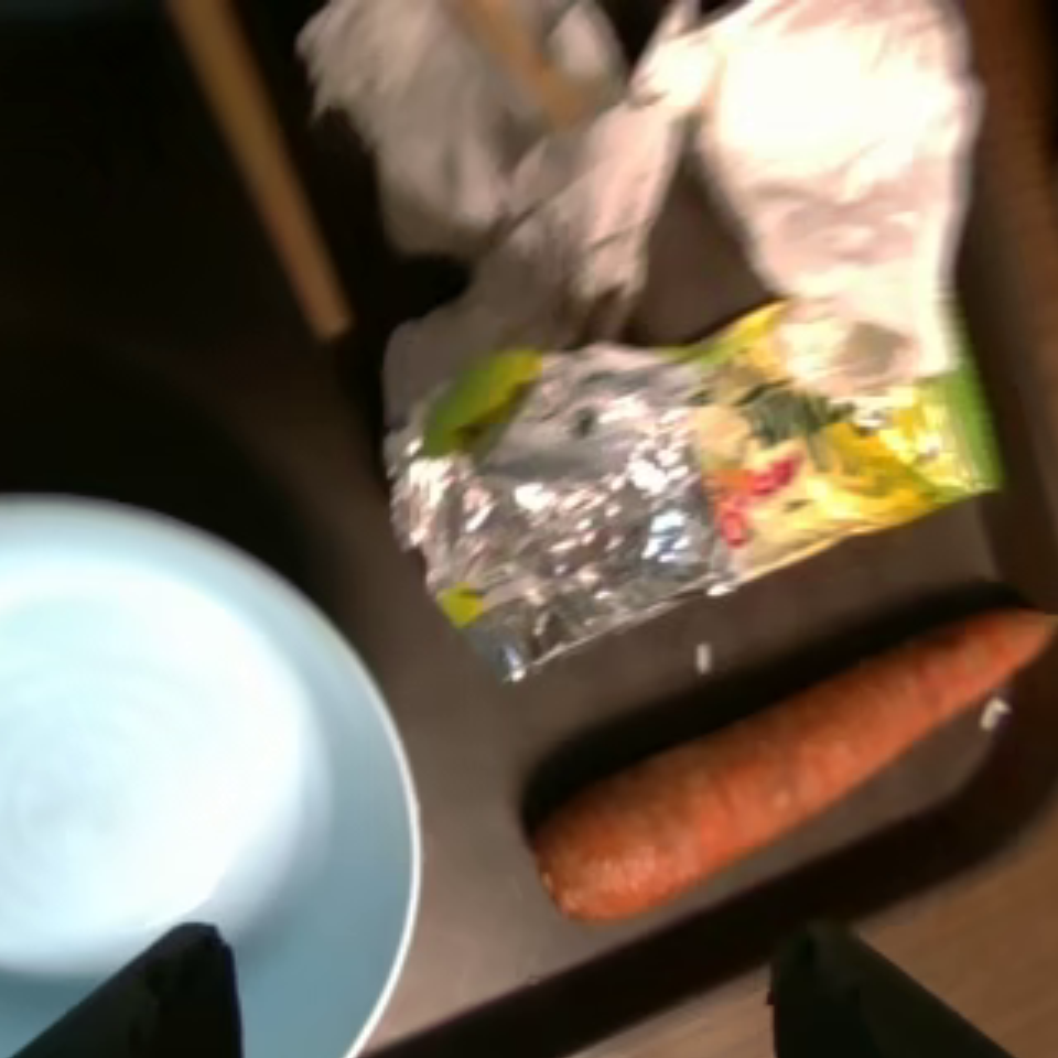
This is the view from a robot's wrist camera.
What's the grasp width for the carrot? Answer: Around 0.02 metres, I'd say.
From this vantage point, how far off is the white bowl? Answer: 0.21 metres from the camera.
